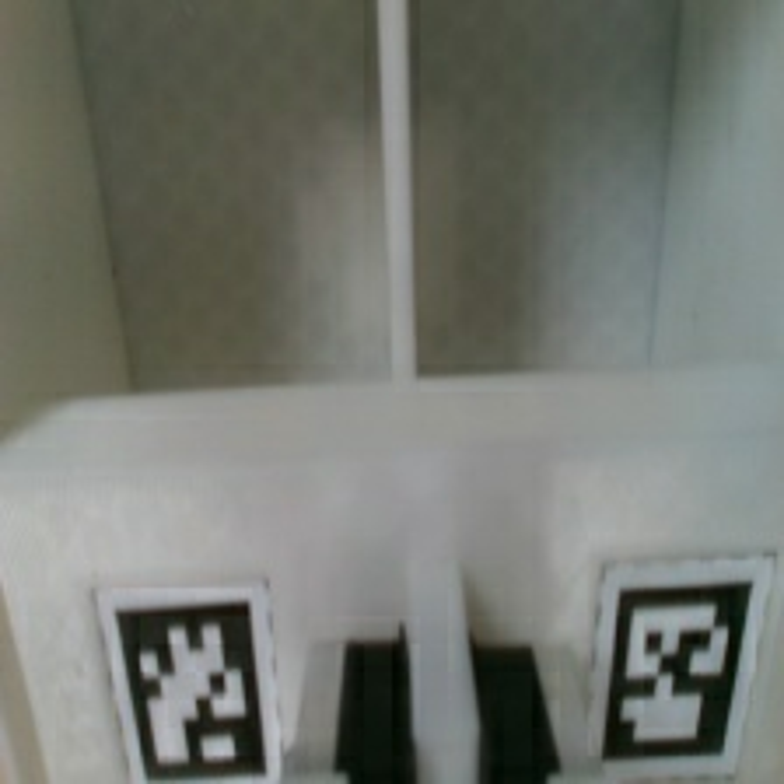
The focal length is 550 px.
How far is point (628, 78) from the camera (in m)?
0.118
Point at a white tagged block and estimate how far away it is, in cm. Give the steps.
Position in the image: (194, 684)
Endpoints: (116, 691), (273, 679)
Span in the image = sqrt((273 - 116)^2 + (691 - 679)^2) = 157 px
Real span: about 2.0 cm
Distance from the camera = focal length * real span / span in the image = 550 * 2.0 / 157 = 7.0 cm
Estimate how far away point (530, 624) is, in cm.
7.0
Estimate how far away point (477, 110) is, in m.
0.118
